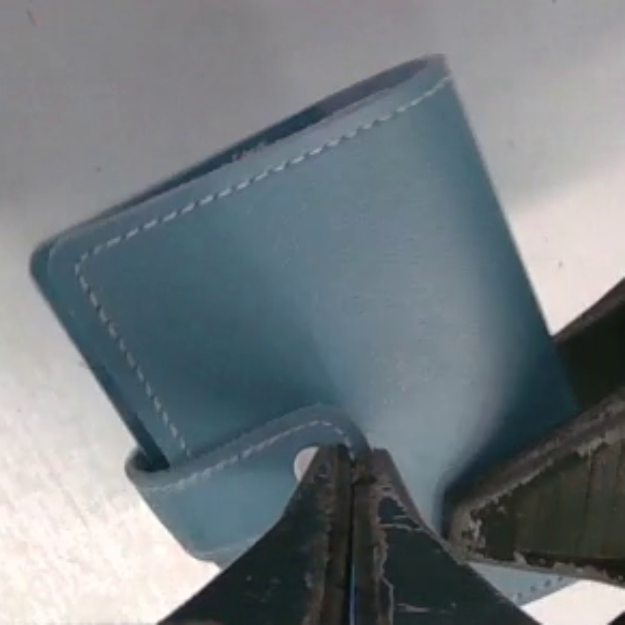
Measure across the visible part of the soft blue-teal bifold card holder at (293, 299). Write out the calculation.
Actual size: about 7.0 cm
Edge pixels: (131, 428), (513, 247)
Apparent size = sqrt((513 - 131)^2 + (428 - 247)^2) = 423 px
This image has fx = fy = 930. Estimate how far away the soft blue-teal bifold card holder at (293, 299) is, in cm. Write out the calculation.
Distance from the camera = focal length * actual size / apparent size = 930 * 7.0 / 423 = 15.4 cm
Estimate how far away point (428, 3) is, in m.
0.244
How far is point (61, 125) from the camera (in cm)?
20.5
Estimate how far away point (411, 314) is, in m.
0.151
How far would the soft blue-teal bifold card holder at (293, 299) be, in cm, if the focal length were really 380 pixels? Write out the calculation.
Distance from the camera = focal length * actual size / apparent size = 380 * 7.0 / 423 = 6.3 cm
